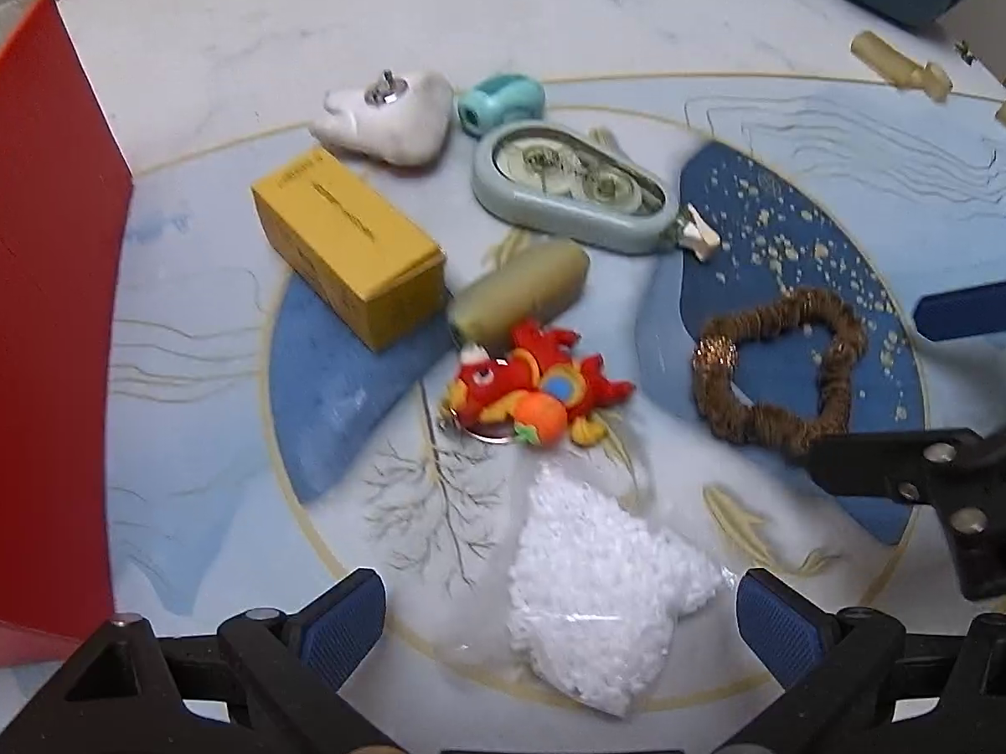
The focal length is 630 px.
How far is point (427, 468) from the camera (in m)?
0.19
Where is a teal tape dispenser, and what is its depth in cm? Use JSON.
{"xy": [543, 177], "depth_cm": 22.4}
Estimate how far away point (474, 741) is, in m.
0.15
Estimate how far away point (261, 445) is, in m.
0.18
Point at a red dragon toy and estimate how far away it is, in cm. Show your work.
Location: (487, 389)
Endpoints: (459, 367), (629, 394)
Span in the image = √((629 - 459)² + (394 - 367)²) = 172 px
Physical span ≈ 5.3 cm
Depth = focal length · physical span / span in the image = 630 · 5.3 / 172 = 19.4 cm
